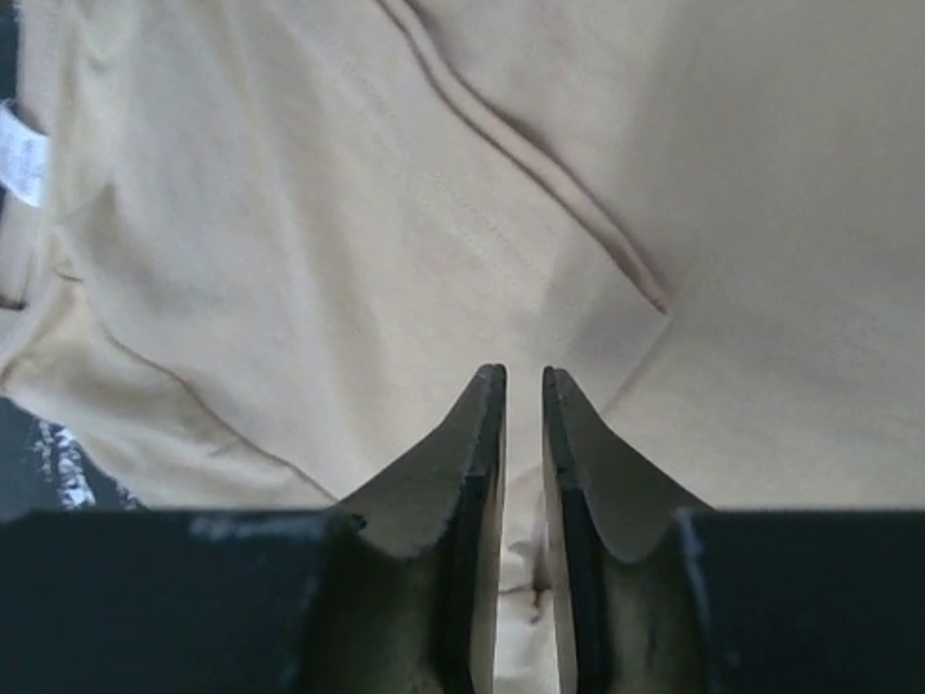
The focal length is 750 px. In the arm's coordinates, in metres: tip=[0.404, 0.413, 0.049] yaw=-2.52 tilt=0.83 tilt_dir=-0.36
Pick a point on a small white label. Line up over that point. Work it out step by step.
Small white label: pixel (23, 154)
Spot straight below the gripper: (595, 343)
Offset right in the image ≈ -0.245 m
Offset up in the image ≈ 0.043 m
Image right, in the arm's axes = (cos(yaw), sin(yaw)) = (cos(-2.52), sin(-2.52)) = (-0.813, -0.582)
Image up, in the arm's axes = (-sin(yaw), cos(yaw)) = (0.582, -0.813)
Move = offset right × image right + offset up × image up = -0.245 × (-0.813, -0.582) + 0.043 × (0.582, -0.813) = (0.224, 0.108) m
Target = tip + move = (0.404, 0.413) + (0.224, 0.108) = (0.628, 0.521) m
Distance to move = √(0.224² + 0.108²) = 0.249 m
Lined up already (within 0.02 m)? 0.249 ≥ 0.02, so no
